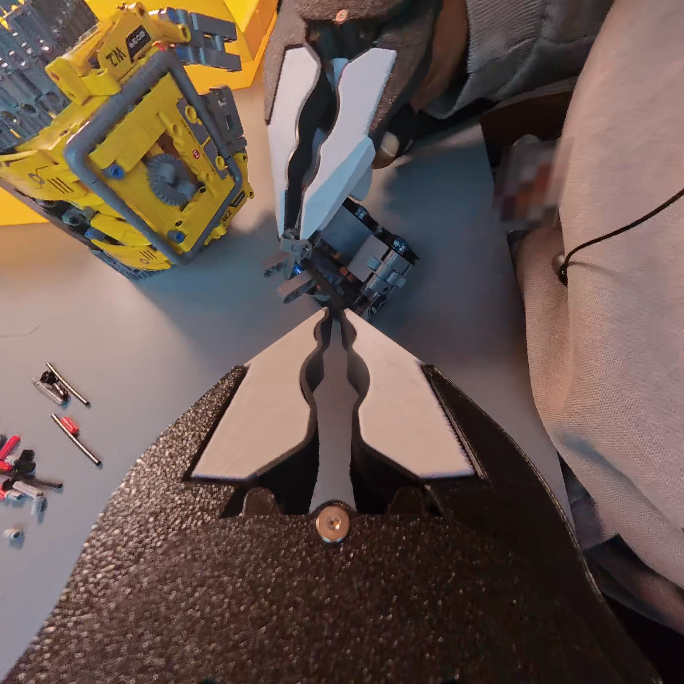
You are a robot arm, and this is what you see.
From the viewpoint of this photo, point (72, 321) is 0.257 meters away.
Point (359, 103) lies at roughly 0.145 meters from the camera.
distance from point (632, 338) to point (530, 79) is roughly 0.226 meters
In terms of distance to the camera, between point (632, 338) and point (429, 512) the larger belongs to point (632, 338).
